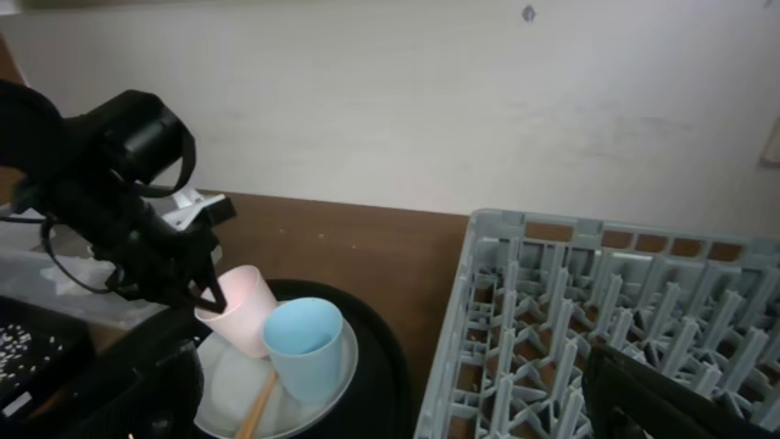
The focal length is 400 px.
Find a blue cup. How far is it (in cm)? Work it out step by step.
Position in the image: (301, 331)
Edge pixels: (300, 400), (304, 299)
Size in the image = √((304 − 300)² + (400 − 299)²) = 101 px
True size ≈ 10.1 cm
Distance = focal length × true size ÷ size in the image = 400 × 10.1 ÷ 101 = 40.0 cm
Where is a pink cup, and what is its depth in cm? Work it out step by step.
Position in the image: (239, 322)
Edge pixels: (226, 338), (266, 284)
Size in the image = √((266 − 226)² + (338 − 284)²) = 67 px
True size ≈ 6.8 cm
Distance = focal length × true size ÷ size in the image = 400 × 6.8 ÷ 67 = 40.6 cm
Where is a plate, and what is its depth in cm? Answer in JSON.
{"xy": [234, 372], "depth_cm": 44.2}
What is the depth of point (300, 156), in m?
0.77
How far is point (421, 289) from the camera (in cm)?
56.2
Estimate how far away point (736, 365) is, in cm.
36.6
